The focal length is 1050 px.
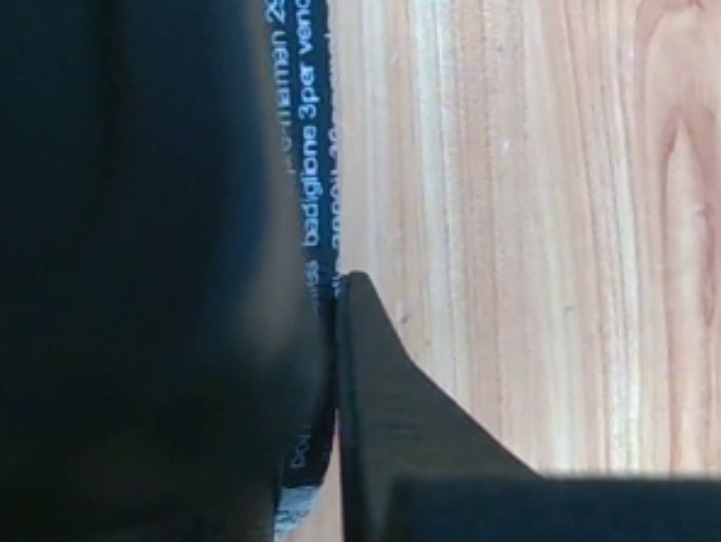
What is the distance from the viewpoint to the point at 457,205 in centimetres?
21.3

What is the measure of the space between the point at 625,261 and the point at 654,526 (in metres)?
0.205

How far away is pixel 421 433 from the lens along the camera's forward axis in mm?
89

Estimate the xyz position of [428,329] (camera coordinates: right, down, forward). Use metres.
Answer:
(0.014, 0.011, 0.215)

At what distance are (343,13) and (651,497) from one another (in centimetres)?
17.2

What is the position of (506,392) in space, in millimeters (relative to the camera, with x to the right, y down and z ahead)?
(31, 25, 226)

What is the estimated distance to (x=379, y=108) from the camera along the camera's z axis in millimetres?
203

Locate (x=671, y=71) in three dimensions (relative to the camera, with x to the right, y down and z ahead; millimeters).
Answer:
(69, -44, 228)

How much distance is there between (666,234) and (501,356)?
4.8 cm

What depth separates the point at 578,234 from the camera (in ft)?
0.742

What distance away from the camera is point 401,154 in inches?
8.12

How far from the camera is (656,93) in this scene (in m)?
0.228

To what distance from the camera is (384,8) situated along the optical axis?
19.9cm

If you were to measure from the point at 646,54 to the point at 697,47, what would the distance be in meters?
0.014

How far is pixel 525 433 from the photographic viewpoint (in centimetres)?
22.9

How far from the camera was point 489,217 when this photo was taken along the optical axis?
217 millimetres
